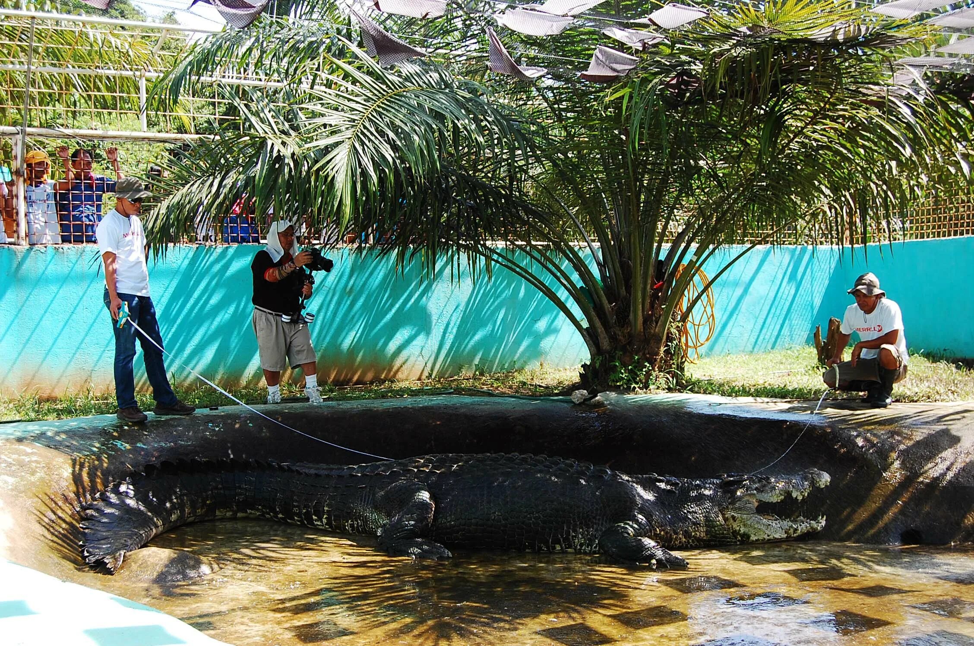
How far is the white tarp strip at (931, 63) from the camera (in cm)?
410.9
